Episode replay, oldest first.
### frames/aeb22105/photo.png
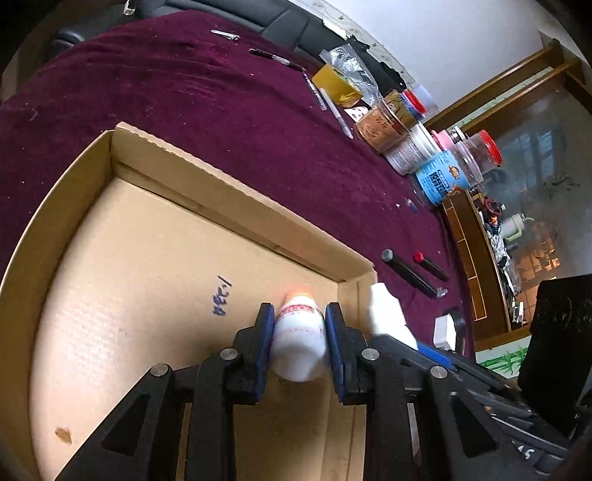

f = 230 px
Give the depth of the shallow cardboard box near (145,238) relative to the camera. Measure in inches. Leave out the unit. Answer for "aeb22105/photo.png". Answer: 4.2
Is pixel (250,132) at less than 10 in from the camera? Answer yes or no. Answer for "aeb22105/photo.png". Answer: Yes
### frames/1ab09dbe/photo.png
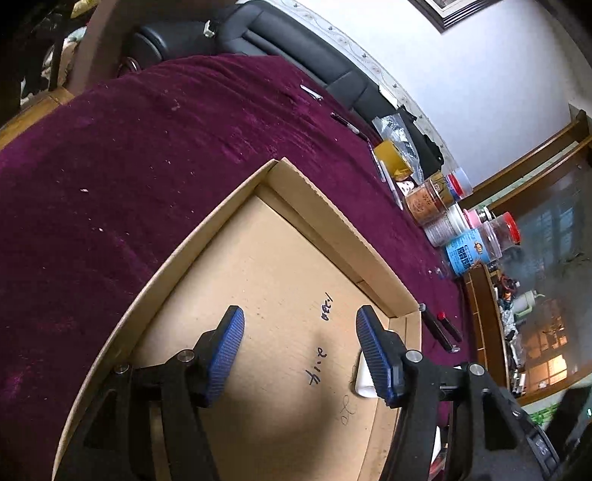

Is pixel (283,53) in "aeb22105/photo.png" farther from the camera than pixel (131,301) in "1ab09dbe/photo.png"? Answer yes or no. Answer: Yes
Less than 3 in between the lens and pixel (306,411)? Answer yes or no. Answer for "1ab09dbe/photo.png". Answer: No
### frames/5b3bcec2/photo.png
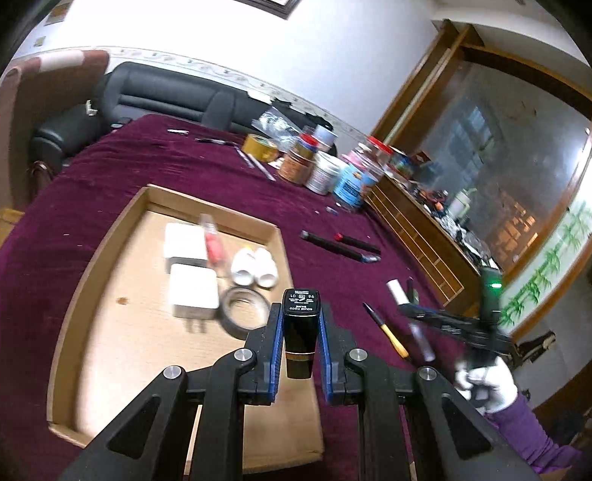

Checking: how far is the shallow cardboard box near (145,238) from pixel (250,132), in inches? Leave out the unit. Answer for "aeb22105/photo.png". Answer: 5.6
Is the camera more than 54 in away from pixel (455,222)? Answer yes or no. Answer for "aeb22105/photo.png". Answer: No
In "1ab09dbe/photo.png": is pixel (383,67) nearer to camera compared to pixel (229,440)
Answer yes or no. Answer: No
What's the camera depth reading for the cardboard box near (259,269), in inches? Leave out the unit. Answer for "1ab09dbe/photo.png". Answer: 5.8
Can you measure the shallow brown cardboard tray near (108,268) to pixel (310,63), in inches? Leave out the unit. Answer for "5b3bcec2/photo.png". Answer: 72.4
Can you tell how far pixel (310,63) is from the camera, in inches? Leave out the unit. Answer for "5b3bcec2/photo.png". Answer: 54.0
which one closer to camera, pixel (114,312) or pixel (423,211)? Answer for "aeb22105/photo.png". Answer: pixel (114,312)
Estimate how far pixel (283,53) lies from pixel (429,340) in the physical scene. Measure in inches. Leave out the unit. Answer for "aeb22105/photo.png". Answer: 22.8
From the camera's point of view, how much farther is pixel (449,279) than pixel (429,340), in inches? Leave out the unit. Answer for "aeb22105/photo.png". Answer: 5.8
